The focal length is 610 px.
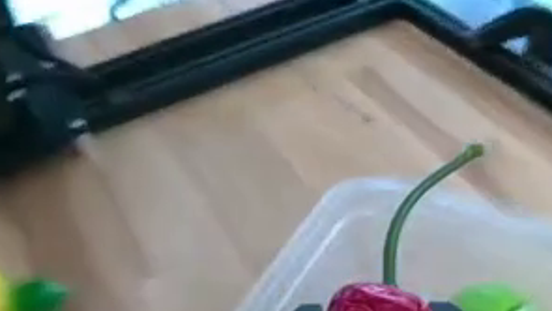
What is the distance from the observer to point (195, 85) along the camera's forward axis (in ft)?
1.750

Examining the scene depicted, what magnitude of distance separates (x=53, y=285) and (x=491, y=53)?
378 millimetres

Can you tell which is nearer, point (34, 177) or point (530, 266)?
point (530, 266)

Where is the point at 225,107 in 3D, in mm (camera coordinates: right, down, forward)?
(-41, -38, 517)

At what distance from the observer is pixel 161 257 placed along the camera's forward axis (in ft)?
1.285

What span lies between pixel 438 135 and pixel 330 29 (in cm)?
17.4

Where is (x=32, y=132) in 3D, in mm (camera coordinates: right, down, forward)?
(-184, -16, 480)

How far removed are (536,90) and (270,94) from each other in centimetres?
21.4

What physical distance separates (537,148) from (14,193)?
0.386 metres

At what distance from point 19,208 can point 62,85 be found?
0.116 meters

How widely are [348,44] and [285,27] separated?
0.070 metres

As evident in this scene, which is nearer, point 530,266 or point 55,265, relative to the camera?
point 530,266

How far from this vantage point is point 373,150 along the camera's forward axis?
448mm

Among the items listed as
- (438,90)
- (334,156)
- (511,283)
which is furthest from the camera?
(438,90)

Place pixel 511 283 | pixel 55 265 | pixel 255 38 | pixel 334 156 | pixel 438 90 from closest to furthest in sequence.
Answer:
pixel 511 283 → pixel 55 265 → pixel 334 156 → pixel 438 90 → pixel 255 38

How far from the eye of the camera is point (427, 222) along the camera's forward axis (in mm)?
385

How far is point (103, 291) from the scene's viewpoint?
0.376 meters

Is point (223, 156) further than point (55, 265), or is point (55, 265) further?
point (223, 156)

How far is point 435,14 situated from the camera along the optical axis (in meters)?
0.567

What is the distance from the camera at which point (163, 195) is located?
0.439m

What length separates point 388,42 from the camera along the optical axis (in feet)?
1.853

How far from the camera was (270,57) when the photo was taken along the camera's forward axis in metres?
0.555

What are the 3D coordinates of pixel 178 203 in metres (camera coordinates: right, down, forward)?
(-0.067, 0.034, 0.430)
